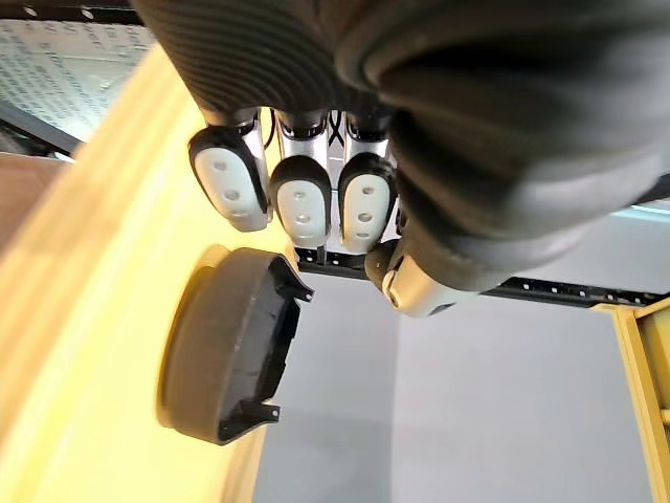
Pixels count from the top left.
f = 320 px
Estimate how far from the lens the spot at pixel <454, 209> is. Measure in cm. No need to be exact. Tell me briefly.

The depth is 6 cm.

Which of the spot at pixel <210, 121> and the spot at pixel <62, 437> is at the greater distance from the camera? Tell me briefly.

Farther: the spot at pixel <62, 437>

From where the camera stands, is the spot at pixel <181, 187> or the spot at pixel <402, 296> closer? Tell me briefly.

It's the spot at pixel <402, 296>.

How far into the scene is the spot at pixel <245, 23>, counting from the camera? Measure in cm. No need to be exact. Tell me briefly.

I'd say 6 cm.

Please compute the straight-line distance between the spot at pixel <62, 437> and the spot at pixel <210, 121>. Measure in cm. No need to be exact. Tell me briefly.

Somewhere around 12 cm.

